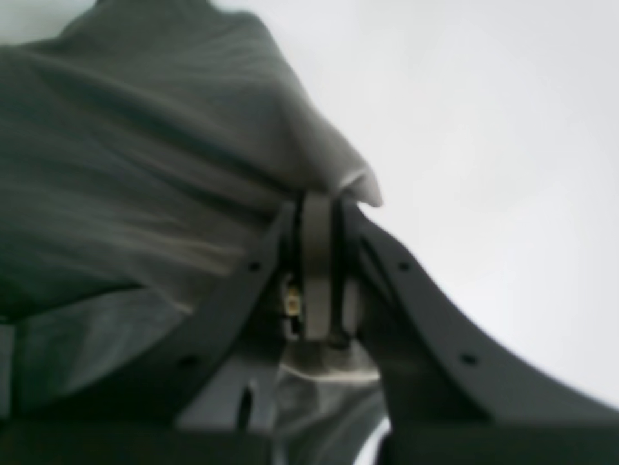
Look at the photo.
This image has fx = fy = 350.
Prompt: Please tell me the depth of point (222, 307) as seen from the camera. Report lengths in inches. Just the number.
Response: 3

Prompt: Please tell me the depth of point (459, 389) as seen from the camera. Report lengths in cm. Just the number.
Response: 5

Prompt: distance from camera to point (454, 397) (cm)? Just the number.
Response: 5

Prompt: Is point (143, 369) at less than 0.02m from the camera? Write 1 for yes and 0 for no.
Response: 0

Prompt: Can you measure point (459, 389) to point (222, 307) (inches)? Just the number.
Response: 2

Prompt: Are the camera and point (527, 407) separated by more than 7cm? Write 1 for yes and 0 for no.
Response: 0

